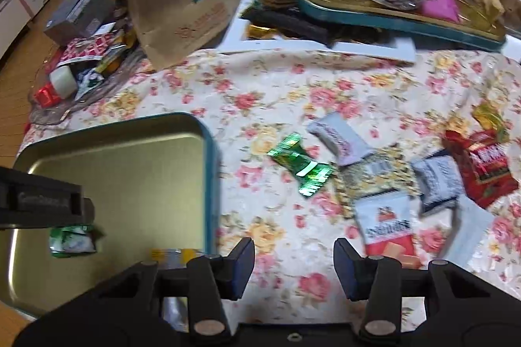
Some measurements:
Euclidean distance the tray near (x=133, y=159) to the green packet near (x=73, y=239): 4.2 inches.
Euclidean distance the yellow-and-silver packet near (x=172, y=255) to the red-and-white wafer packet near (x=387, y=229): 7.0 inches.
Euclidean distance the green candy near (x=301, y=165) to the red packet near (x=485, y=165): 6.5 inches.
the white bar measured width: 1.1 inches.
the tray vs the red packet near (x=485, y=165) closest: The red packet.
